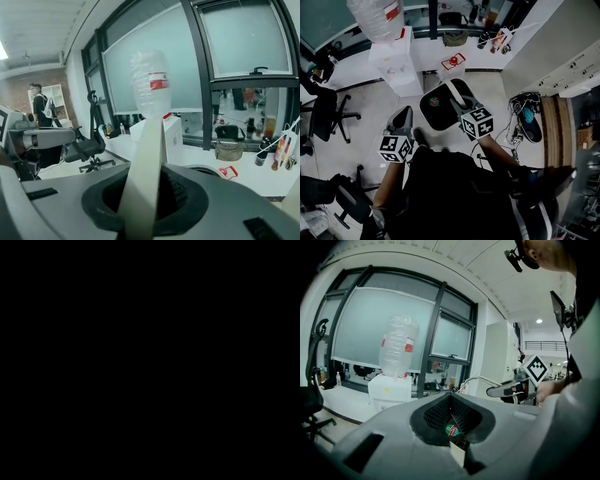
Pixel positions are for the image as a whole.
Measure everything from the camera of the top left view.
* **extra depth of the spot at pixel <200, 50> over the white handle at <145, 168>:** 24.6 inches
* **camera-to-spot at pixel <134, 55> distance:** 19.8 inches
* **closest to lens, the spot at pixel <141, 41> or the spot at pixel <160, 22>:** the spot at pixel <160, 22>
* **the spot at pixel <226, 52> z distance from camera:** 25.2 inches
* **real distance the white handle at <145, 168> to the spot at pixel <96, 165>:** 63.9 inches
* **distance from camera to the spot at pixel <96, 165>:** 51.9 inches
